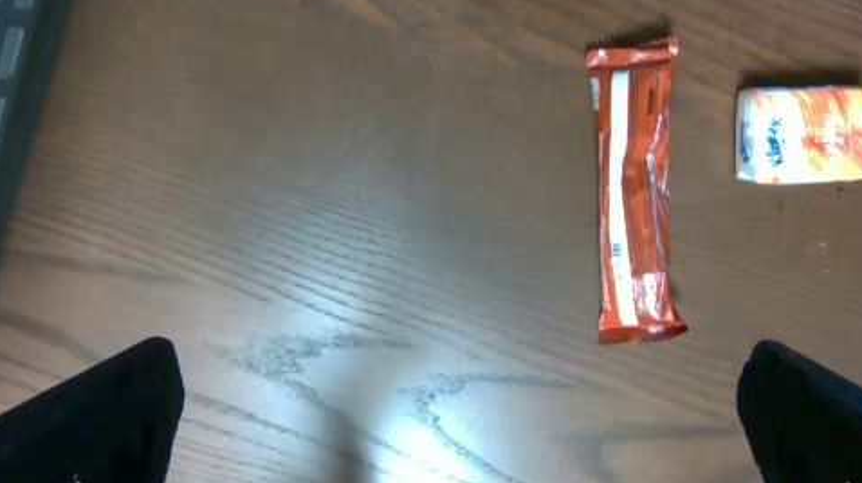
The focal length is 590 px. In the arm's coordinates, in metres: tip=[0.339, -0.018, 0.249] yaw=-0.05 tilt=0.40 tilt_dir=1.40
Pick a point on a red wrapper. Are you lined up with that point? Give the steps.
Red wrapper: pixel (632, 71)
Going straight down, the gripper lands at: (434, 193)
Error right in the image: about 0.114 m
Error up in the image: about 0.074 m
Image right, in the arm's axes = (cos(yaw), sin(yaw)) = (cos(-0.05), sin(-0.05)) = (0.999, -0.050)
Image up, in the arm's axes = (-sin(yaw), cos(yaw)) = (0.050, 0.999)
Move = error right * image right + error up * image up = 0.114 * (0.999, -0.050) + 0.074 * (0.050, 0.999) = (0.118, 0.068) m
Goal = tip + move = (0.339, -0.018) + (0.118, 0.068) = (0.457, 0.050) m
Distance to move = sqrt(0.118^2 + 0.068^2) = 0.136 m
Lined up (within 0.02 m)? 0.136 >= 0.02, so no
